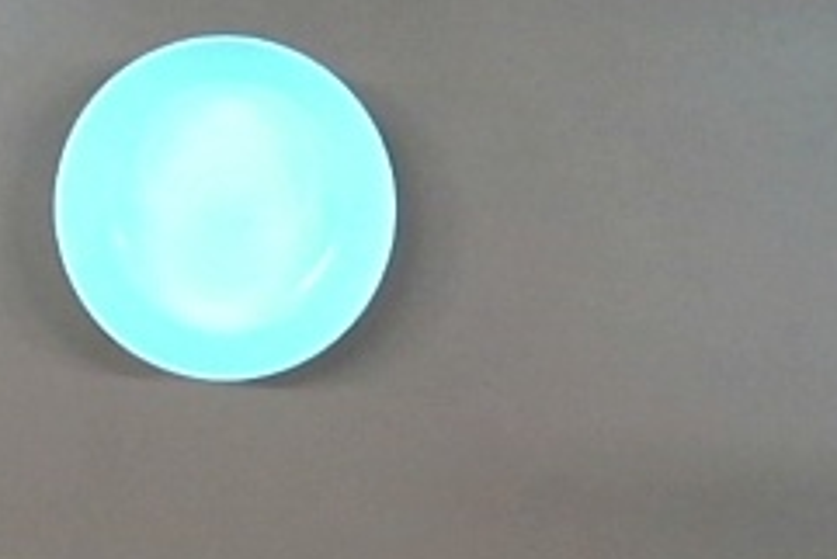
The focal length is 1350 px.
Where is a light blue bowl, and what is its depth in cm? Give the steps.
Location: (224, 175)
Edge pixels: (225, 36), (225, 380)
Size in pixels = 380 - 36 = 344 px
Actual size ≈ 12.2 cm
Distance from the camera = focal length * actual size / size in pixels = 1350 * 12.2 / 344 = 47.9 cm
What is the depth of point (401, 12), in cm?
50.0
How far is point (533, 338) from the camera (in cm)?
52.7
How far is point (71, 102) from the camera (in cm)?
50.6
